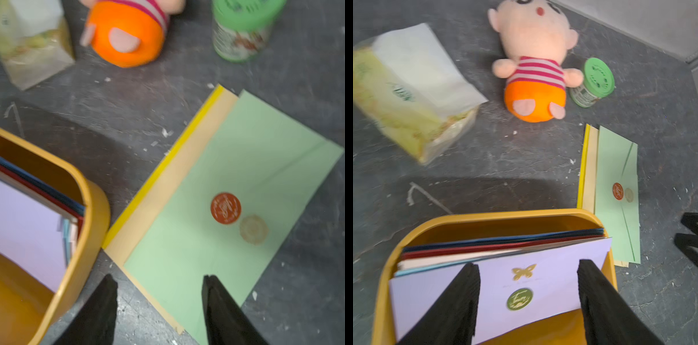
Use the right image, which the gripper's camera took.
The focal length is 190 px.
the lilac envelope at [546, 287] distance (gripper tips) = 14cm
